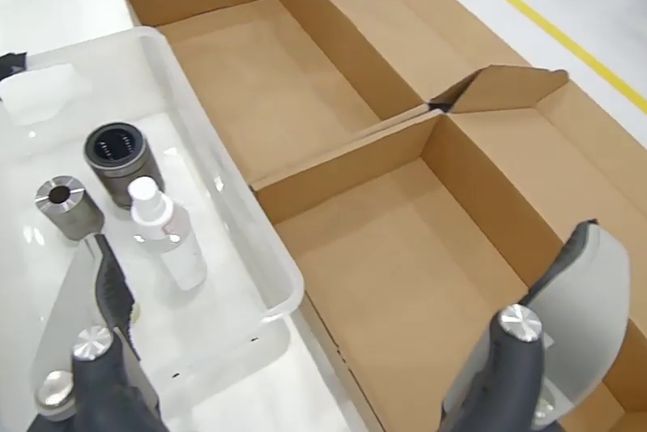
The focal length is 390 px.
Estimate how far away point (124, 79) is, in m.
0.383
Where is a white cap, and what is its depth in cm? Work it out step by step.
Position in the image: (151, 207)
Edge pixels: (147, 176), (155, 225)
Size in pixels = √((155 - 147)² + (225 - 176)²) = 50 px
True size ≈ 3.1 cm
Depth = focal length × true size / size in pixels = 390 × 3.1 / 50 = 24.2 cm
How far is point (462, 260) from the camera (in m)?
0.384
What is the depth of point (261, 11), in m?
0.539
